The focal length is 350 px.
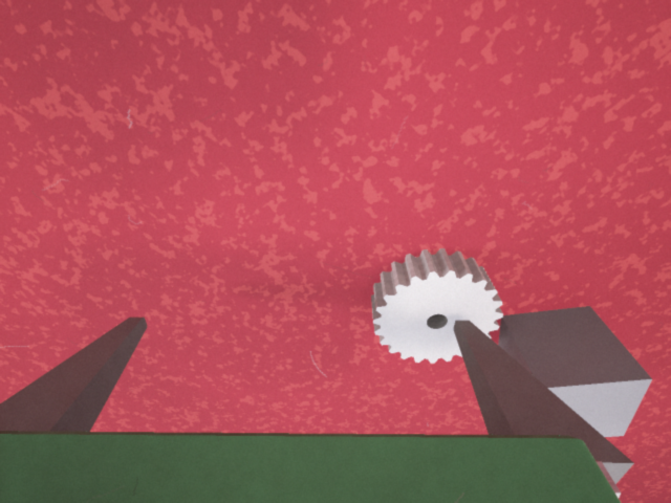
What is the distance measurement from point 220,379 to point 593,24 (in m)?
0.159

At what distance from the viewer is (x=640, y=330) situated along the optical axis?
0.401ft

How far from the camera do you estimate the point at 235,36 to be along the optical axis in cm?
7.6

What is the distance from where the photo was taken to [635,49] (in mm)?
75

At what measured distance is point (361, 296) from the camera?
0.116 meters

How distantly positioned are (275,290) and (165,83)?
0.066m

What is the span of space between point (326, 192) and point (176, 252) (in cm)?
5.1

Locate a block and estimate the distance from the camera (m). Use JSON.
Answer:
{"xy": [579, 364], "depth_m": 0.100}

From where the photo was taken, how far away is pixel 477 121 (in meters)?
0.084

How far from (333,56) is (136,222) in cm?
7.2

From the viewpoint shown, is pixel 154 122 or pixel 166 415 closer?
pixel 154 122

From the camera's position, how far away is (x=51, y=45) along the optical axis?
0.254 feet

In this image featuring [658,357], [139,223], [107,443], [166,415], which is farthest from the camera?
[166,415]

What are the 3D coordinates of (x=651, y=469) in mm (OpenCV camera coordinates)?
(160, 110, 176)

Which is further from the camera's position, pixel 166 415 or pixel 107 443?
pixel 166 415

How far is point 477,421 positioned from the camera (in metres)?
0.156

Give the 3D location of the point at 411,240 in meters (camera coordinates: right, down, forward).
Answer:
(0.023, -0.003, 0.104)

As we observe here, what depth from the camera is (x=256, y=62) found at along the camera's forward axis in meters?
0.078

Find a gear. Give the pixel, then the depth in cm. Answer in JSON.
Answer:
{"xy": [429, 296], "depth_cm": 10.1}
